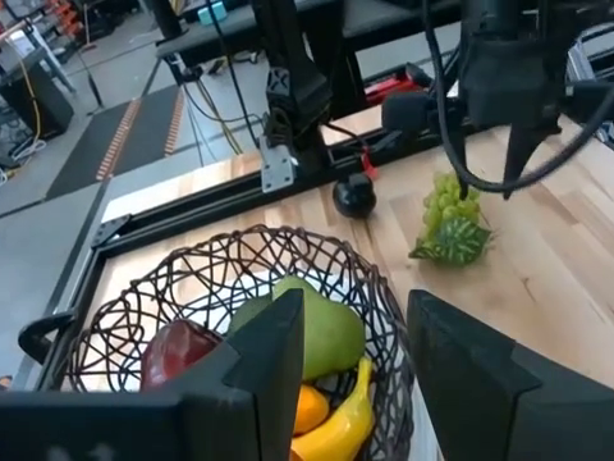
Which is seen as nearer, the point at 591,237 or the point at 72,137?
the point at 591,237

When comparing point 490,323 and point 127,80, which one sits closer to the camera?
point 490,323

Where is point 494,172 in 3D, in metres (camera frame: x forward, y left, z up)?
(0.519, -0.239, 0.074)

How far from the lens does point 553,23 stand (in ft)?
0.876

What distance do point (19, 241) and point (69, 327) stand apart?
100.83 inches

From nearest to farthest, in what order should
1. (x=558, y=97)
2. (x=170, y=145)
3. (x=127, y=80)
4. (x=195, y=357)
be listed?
1. (x=558, y=97)
2. (x=195, y=357)
3. (x=170, y=145)
4. (x=127, y=80)

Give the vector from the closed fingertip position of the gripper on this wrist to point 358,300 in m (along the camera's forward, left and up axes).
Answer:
(0.262, -0.033, -0.042)

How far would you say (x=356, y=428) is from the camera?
30.6 cm

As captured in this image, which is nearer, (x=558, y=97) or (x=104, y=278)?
(x=558, y=97)

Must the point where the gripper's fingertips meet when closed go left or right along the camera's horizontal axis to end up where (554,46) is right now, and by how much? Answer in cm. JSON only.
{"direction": "right", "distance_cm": 15.2}

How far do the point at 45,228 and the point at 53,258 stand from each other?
1.262 feet

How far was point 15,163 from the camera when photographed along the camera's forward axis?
3527 millimetres

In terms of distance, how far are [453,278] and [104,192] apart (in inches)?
107.67

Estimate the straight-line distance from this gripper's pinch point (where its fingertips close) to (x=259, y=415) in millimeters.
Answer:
54

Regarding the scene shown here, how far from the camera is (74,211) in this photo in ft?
8.743

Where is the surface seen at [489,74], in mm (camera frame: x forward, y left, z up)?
(288, -129, 110)

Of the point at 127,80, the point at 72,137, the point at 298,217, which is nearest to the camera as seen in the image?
the point at 298,217

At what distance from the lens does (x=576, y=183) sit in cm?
46.3

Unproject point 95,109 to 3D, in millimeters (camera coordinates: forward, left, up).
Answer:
(3974, 2004, 1146)

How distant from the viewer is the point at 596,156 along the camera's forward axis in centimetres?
48.2

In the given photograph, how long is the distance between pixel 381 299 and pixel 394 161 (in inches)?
12.61

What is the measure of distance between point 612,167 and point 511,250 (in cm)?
17.0

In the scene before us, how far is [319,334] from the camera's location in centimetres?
32.3

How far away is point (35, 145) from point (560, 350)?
14.261 ft

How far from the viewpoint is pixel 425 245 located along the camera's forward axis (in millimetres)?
434

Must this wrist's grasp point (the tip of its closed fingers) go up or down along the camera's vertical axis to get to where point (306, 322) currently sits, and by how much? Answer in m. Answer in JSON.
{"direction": "down", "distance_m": 0.053}

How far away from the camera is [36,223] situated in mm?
2723
